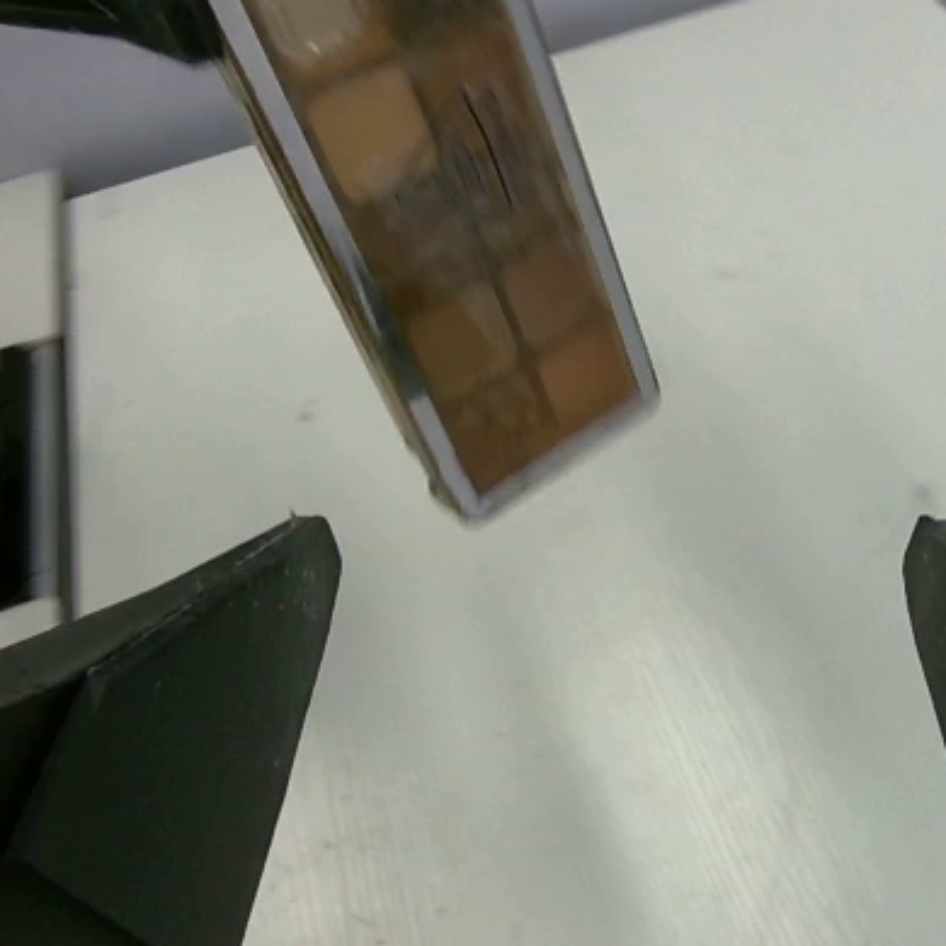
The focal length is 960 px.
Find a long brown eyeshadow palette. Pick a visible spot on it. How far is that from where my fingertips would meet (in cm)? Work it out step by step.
Where the fingertips would meet: at (615, 537), depth ≈ 14.9 cm
Long brown eyeshadow palette: at (389, 69), depth ≈ 15.7 cm
Forward = object depth − fingertip depth = 15.7 − 14.9 = 0.8 cm
Right of the fingertips ≈ -3.7 cm
Down from the fingertips ≈ -7.6 cm
Total distance = √(forward² + right² + down²) = √(0.8² + (-3.7)² + (-7.6)²) = 8.5 cm
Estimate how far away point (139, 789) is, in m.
0.09
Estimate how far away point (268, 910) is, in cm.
40.7
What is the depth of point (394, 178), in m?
0.16
